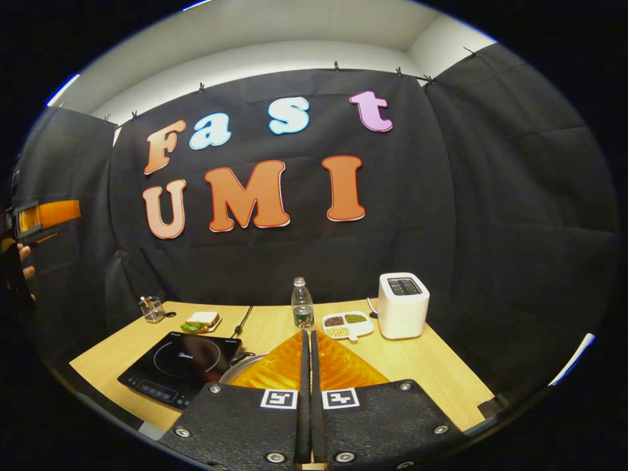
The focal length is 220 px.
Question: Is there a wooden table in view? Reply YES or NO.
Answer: YES

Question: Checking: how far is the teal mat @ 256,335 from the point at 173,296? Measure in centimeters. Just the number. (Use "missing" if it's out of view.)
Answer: missing

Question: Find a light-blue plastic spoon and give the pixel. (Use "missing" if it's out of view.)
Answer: missing

